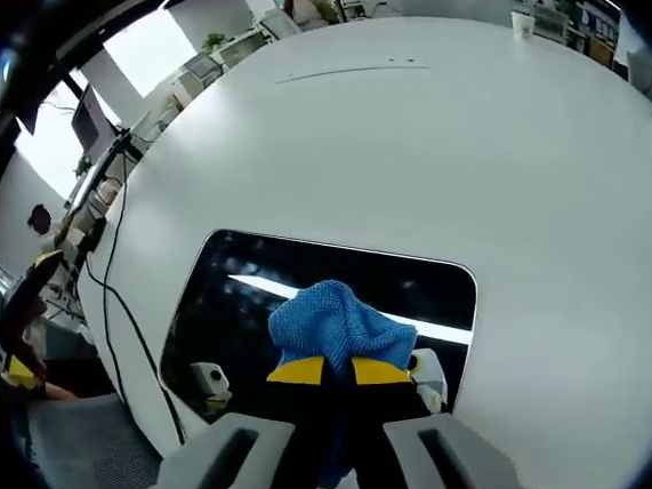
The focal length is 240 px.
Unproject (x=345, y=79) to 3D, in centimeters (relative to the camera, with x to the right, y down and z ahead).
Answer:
(3.1, -26.1, 31.3)

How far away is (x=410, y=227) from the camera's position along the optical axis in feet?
0.524

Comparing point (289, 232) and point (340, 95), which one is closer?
point (289, 232)

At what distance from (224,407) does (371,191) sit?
20.0 centimetres

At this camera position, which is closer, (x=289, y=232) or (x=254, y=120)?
(x=289, y=232)

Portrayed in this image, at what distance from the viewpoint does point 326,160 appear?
221mm

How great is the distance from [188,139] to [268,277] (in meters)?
0.420

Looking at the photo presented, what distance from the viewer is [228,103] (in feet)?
1.431

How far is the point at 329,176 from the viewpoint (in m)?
0.209

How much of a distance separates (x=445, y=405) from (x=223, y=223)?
23.8 cm

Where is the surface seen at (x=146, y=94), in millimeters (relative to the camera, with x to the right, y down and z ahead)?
(-3176, -2702, 2727)

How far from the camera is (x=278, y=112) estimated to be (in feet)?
1.035

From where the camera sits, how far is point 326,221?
18.5 cm

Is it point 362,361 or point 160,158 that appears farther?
point 160,158

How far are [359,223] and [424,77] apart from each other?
267 mm

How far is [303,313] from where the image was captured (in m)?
0.116

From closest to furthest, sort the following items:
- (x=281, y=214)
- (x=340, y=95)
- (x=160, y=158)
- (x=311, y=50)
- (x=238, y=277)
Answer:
(x=238, y=277)
(x=281, y=214)
(x=340, y=95)
(x=160, y=158)
(x=311, y=50)

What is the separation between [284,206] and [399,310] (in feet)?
0.431

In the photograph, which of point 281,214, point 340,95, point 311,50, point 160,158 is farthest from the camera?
point 311,50

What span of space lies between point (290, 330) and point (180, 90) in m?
4.621

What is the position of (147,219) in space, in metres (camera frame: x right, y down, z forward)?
(-0.285, -0.041, 0.306)

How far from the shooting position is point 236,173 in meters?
0.264

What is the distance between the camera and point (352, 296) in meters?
0.122
